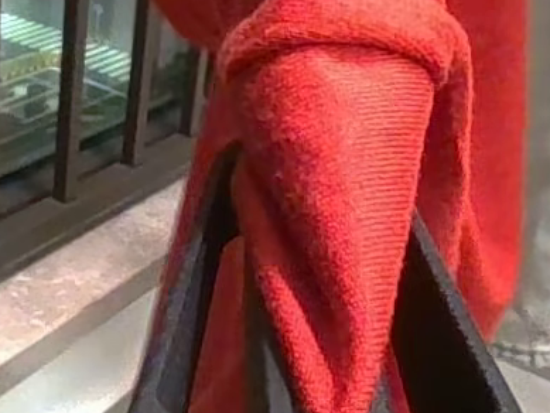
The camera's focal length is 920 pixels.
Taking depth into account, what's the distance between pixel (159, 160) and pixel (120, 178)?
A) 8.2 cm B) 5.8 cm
A
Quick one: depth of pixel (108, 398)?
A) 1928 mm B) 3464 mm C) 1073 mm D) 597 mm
C
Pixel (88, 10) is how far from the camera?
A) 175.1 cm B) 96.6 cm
B
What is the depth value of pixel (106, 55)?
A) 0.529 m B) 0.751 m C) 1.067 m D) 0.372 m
C
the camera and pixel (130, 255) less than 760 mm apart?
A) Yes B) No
B
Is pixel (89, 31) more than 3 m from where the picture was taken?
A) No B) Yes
A
